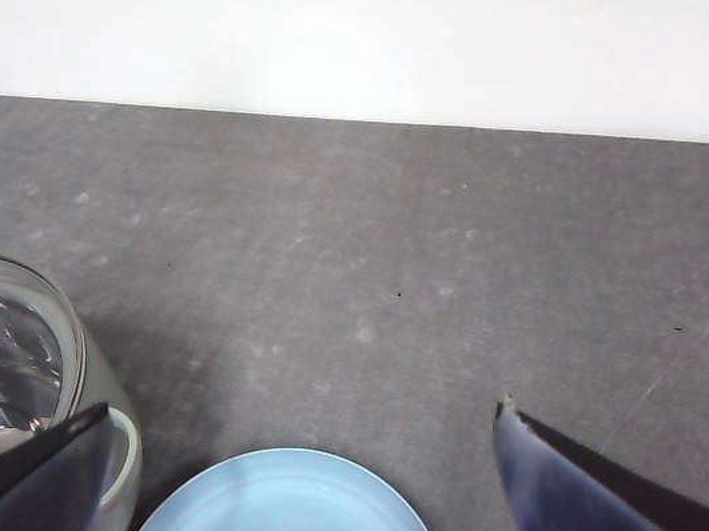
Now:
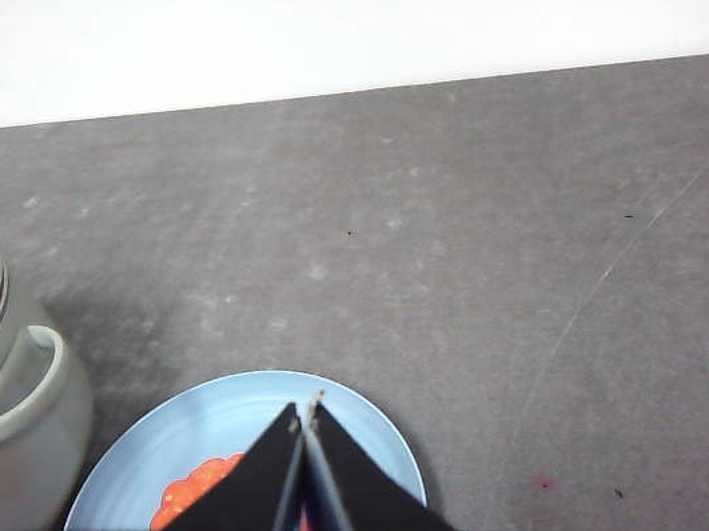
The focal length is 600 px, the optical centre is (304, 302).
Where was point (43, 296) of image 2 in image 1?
[92, 313]
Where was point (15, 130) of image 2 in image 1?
[67, 104]
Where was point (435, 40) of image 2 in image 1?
[509, 89]
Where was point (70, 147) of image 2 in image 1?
[123, 137]
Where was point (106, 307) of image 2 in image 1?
[153, 336]
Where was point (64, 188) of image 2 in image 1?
[116, 187]
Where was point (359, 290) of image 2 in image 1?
[405, 363]
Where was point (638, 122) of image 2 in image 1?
[701, 218]
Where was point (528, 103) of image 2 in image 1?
[592, 173]
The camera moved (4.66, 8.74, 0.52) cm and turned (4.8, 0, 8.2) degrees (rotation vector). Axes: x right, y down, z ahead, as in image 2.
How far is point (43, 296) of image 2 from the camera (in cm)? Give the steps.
Match in image 1: (92, 313)
Lens distortion: small
Corrected for the turn = (92, 313) rotated by (-4.8, 0, -8.2) degrees = (98, 394)
Parallax in y = 394 − 296 = 98 px
Pixels from centre = 394 − 302 = 92 px
Depth = (focal length × move down − pixels from centre × move ahead) ÷ parallax = (600 × 8.74 − 92 × 0.52) ÷ 98 = (5244 − 47.84) ÷ 98 = 5196.16 ÷ 98 = 53.0 cm
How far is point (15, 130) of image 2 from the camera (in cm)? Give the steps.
Match in image 1: (67, 104)
Lens distortion: small
Corrected for the turn = (67, 104) rotated by (-4.8, 0, -8.2) degrees = (50, 193)
Parallax in y = 193 − 130 = 63 px
Pixels from centre = 193 − 302 = -109 px
Depth = (focal length × move down − pixels from centre × move ahead) ÷ parallax = (600 × 8.74 − (-109) × 0.52) ÷ 63 = (5244 − (-56.68)) ÷ 63 = 5300.68 ÷ 63 = 84.1 cm
